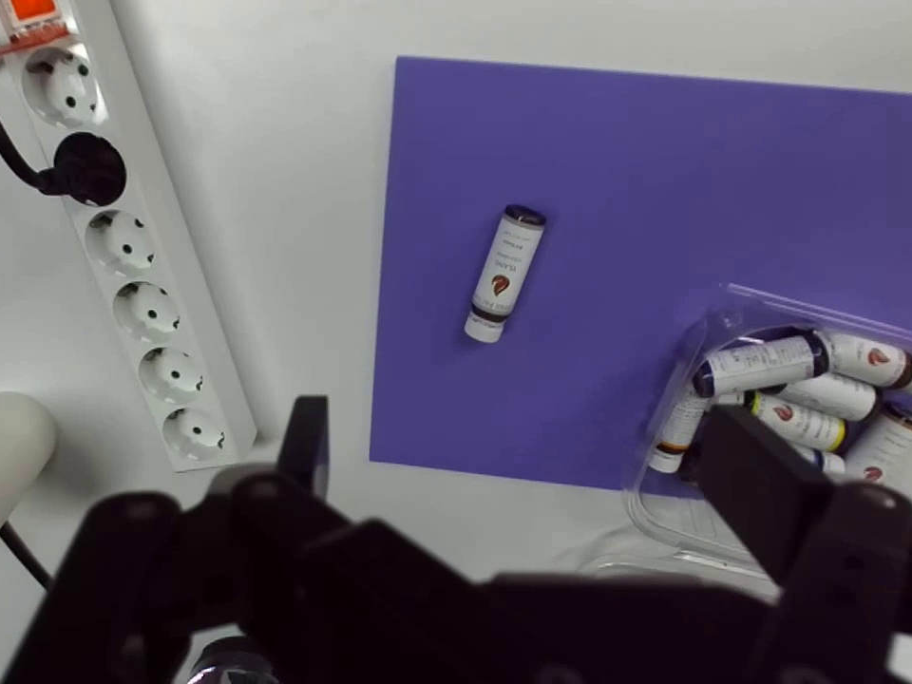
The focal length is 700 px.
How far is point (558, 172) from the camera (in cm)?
38.5
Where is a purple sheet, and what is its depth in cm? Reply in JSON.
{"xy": [805, 193], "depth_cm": 37.6}
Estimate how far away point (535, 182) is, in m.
0.388
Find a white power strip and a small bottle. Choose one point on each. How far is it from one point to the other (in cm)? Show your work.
White power strip: pixel (74, 74), depth ≈ 36.8 cm
Small bottle: pixel (522, 224), depth ≈ 37.6 cm
Difference across the image ≈ 25.0 cm
Depth difference = 37.6 − 36.8 = 0.8 cm
Total distance = √(difference across the image² + depth difference²) = √(25.0² + 0.8²) = 25.0 cm
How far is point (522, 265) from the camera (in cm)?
38.7
